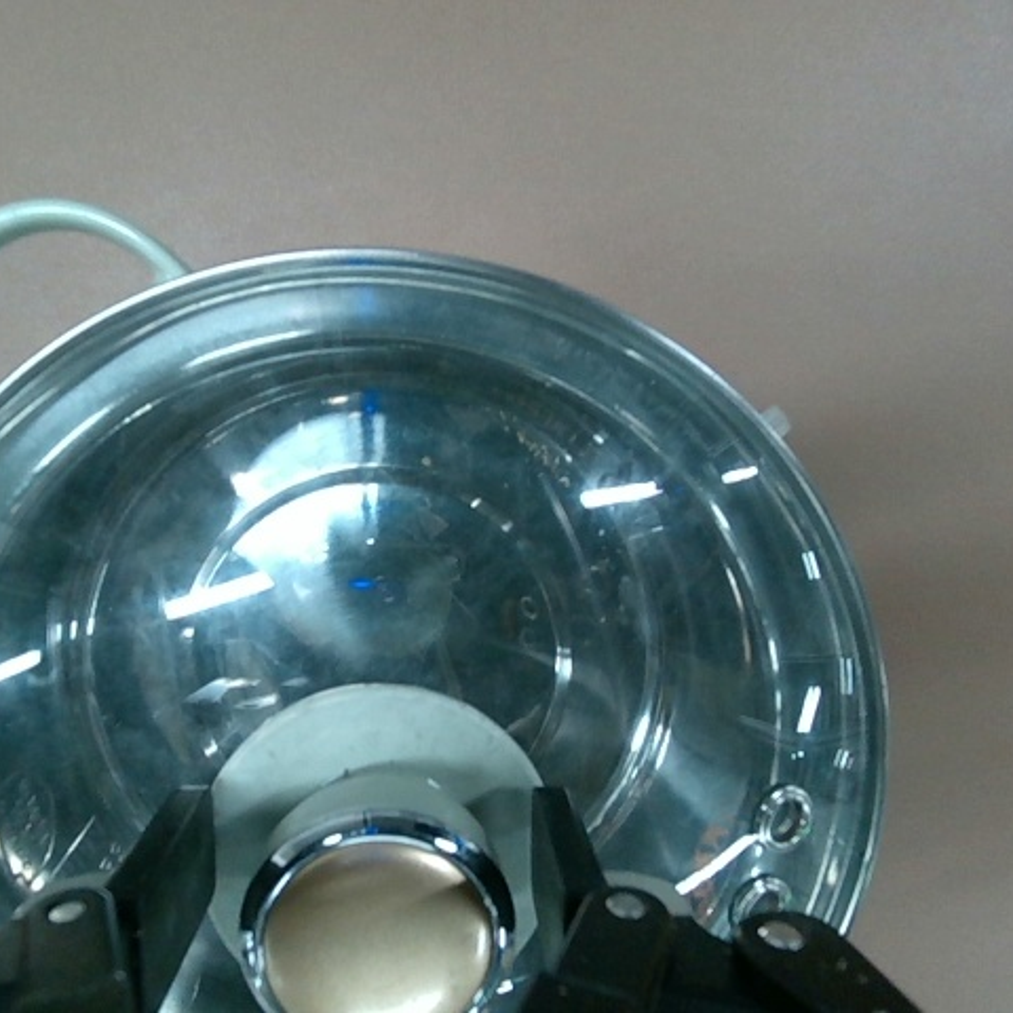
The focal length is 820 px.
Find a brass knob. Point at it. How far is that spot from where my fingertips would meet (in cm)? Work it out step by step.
Where the fingertips would meet: at (371, 824), depth: about 16.4 cm
Brass knob: at (376, 931), depth: about 12.9 cm
Forward = object depth - fingertip depth = 12.9 - 16.4 = -3.5 cm
Right of the fingertips: about 0.3 cm
Down from the fingertips: about 0.4 cm
Straight-line distance = sqrt(forward^2 + right^2 + down^2) = sqrt((-3.5)^2 + 0.3^2 + 0.4^2) = 3.5 cm
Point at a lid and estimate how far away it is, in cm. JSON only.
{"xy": [437, 528], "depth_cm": 21.1}
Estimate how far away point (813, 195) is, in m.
0.308
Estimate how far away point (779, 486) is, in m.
0.174
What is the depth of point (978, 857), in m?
0.349
